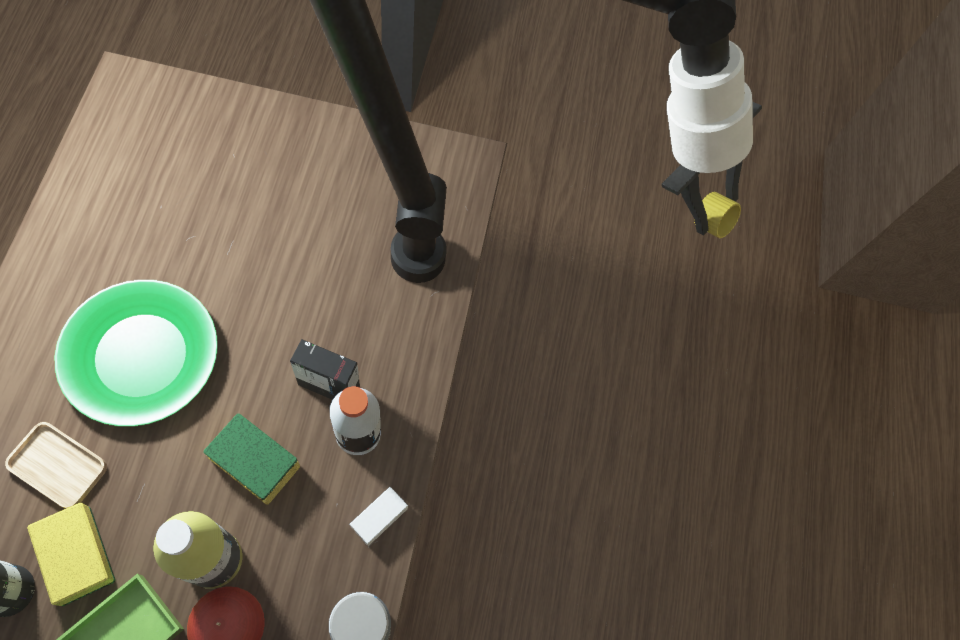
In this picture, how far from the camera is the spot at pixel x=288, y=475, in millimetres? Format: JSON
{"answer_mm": 944}
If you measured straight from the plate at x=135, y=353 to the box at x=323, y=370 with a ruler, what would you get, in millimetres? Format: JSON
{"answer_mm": 252}
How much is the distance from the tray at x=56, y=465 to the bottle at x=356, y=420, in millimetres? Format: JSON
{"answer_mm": 359}
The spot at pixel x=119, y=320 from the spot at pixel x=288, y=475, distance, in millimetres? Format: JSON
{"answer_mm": 290}
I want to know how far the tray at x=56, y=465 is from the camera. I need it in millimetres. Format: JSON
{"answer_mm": 940}
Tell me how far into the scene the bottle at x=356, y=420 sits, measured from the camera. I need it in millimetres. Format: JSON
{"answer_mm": 880}
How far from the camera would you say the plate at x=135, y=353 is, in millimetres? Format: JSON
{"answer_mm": 997}
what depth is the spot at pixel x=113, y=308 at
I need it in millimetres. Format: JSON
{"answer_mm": 1008}
